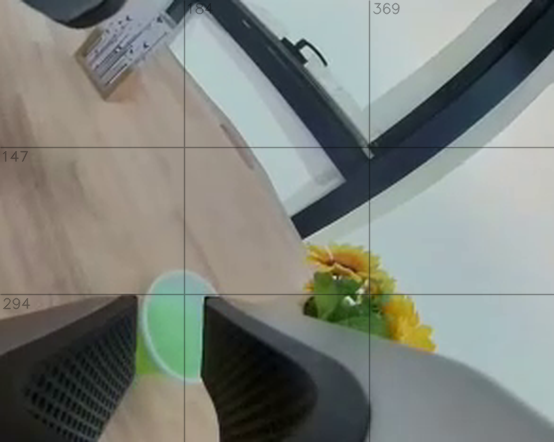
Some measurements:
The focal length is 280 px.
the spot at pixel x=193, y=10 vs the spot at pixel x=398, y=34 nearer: the spot at pixel x=398, y=34
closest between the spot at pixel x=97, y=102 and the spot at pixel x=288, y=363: the spot at pixel x=288, y=363
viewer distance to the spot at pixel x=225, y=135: 587 millimeters
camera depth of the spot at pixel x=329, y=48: 840 millimeters
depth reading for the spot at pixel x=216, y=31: 887 millimeters
